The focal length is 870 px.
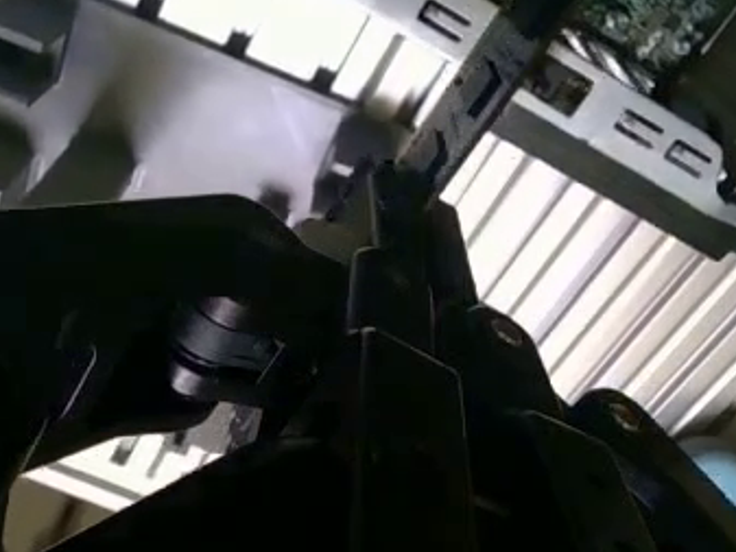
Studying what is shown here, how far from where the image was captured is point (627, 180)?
0.237 m

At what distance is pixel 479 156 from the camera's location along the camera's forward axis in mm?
391

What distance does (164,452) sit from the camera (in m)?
0.495

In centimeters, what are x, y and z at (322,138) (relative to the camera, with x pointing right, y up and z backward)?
(-2.0, 6.1, -38.2)

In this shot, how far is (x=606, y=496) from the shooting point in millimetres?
88

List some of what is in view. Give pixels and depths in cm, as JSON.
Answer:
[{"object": "thin dark ram", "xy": [518, 22], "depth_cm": 15.3}]

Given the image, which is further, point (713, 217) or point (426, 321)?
point (713, 217)

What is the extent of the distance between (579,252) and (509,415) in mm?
327

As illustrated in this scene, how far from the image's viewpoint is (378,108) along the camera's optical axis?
38.0 cm

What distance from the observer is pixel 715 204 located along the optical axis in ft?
0.697

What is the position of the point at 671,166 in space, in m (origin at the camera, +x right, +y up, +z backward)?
(0.073, 0.026, -0.207)

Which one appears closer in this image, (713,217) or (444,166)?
(444,166)

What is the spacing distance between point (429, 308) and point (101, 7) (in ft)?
0.947

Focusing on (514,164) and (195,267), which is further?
(514,164)

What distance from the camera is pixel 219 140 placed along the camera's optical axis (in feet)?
1.258

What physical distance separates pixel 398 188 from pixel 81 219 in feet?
0.231

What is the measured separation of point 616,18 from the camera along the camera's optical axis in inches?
13.58
